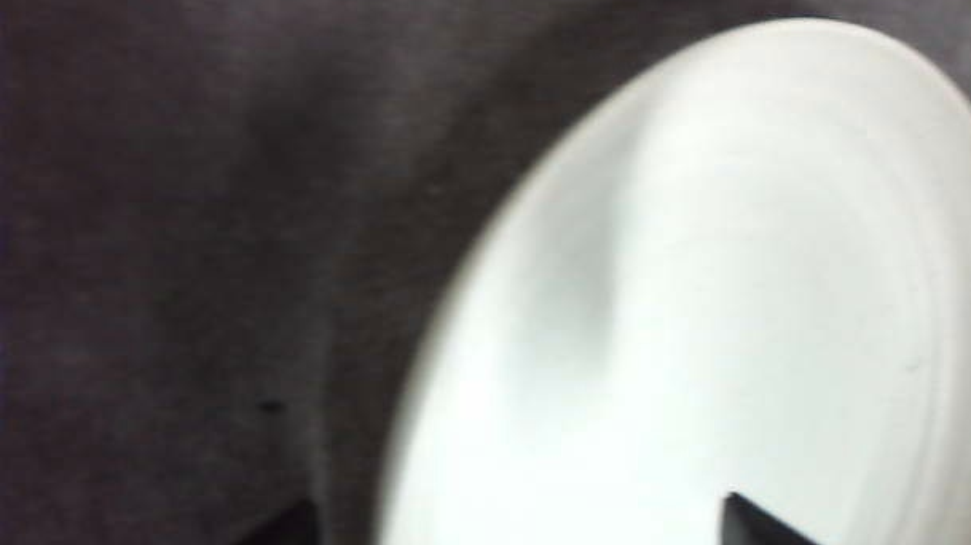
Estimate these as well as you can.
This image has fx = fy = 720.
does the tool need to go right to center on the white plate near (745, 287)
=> yes
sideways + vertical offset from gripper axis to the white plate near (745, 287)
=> right 5.5 centimeters; up 2.0 centimeters
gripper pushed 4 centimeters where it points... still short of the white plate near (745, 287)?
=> yes
